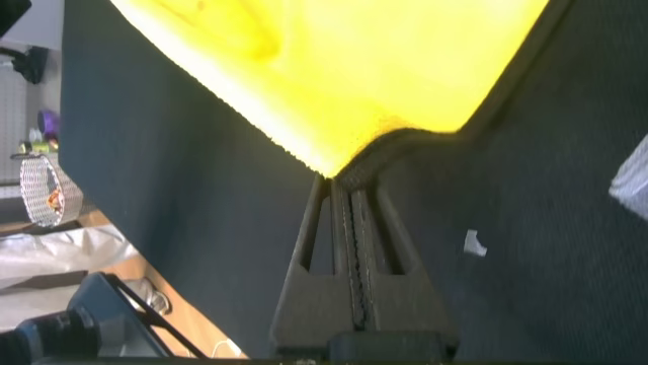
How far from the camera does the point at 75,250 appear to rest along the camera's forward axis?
1332 mm

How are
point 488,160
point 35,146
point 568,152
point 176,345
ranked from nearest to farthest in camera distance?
point 568,152 → point 488,160 → point 176,345 → point 35,146

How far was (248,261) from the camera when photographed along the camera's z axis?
30.8 centimetres

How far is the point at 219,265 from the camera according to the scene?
332 millimetres

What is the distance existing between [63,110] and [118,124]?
18.2 centimetres

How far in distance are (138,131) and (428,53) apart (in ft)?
1.17

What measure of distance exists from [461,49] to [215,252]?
280mm

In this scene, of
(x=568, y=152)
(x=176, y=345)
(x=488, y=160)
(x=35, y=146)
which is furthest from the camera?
(x=35, y=146)

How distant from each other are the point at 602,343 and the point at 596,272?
3.7 centimetres

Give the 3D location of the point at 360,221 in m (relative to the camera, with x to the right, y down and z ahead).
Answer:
(0.012, 0.011, 0.098)

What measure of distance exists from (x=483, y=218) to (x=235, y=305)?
9.57 inches

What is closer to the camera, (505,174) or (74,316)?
(505,174)

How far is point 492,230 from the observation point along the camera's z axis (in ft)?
0.63

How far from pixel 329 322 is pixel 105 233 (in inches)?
65.54

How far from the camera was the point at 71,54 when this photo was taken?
1.600ft

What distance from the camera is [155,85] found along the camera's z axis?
0.37m

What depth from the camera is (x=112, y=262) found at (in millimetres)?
1488

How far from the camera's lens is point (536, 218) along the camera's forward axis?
7.06 inches

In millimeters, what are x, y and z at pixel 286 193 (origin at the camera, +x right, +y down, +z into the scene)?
(-30, 6, 277)

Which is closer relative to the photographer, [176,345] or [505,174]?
[505,174]

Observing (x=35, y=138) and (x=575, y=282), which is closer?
(x=575, y=282)

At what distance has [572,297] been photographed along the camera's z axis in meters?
0.17

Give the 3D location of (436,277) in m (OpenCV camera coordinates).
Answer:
(0.074, 0.059, 0.211)
